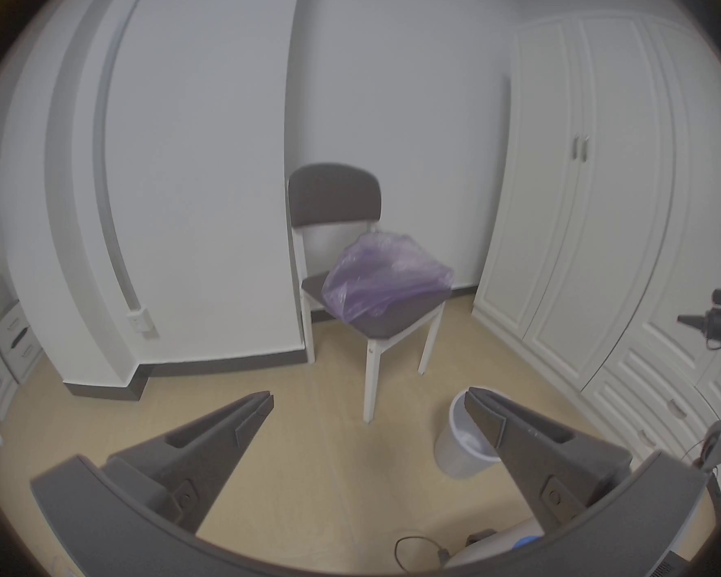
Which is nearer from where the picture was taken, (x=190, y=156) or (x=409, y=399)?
(x=190, y=156)

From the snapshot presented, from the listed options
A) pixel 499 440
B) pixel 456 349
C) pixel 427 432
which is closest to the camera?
pixel 499 440

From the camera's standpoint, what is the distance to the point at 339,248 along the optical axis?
39.77 inches

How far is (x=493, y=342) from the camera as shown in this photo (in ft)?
3.40

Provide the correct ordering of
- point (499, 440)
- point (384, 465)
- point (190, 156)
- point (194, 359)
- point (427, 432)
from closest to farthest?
point (499, 440)
point (190, 156)
point (384, 465)
point (427, 432)
point (194, 359)

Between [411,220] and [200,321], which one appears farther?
[411,220]

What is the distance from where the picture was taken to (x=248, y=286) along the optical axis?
684mm

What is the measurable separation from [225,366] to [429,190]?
1303 millimetres

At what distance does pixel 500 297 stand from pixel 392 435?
92.4 centimetres

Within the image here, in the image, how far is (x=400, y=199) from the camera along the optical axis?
1.01 m

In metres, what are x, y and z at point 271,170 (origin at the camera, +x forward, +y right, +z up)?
(0.549, -0.265, 0.349)

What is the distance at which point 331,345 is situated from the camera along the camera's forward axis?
1.02 meters

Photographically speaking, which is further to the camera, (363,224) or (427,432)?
(363,224)

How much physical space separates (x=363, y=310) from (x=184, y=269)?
0.61 m

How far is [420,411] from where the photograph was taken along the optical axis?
0.71 metres

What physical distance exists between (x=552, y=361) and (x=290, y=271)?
123.0cm

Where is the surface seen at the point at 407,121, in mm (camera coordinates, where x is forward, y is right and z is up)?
(830, 218, 794)

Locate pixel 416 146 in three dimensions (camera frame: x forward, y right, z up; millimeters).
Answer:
(901, 275, 700)

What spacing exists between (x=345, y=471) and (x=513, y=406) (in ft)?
2.27

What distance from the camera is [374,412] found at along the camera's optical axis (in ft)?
2.32

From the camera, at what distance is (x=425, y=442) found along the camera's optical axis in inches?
23.60

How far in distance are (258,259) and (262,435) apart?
600 millimetres

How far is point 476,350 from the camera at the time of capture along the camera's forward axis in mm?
995
